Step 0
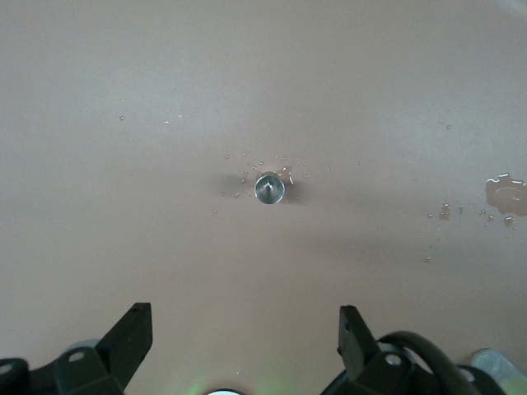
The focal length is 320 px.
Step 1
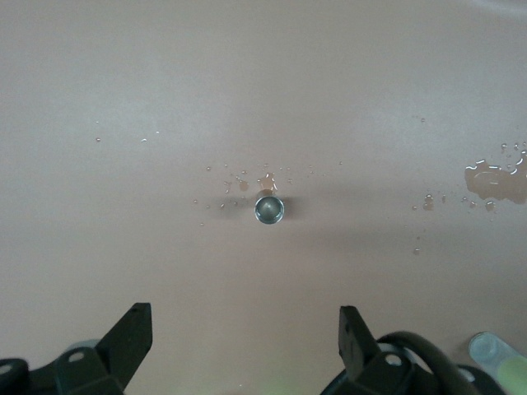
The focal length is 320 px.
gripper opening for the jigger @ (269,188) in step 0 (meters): 0.058
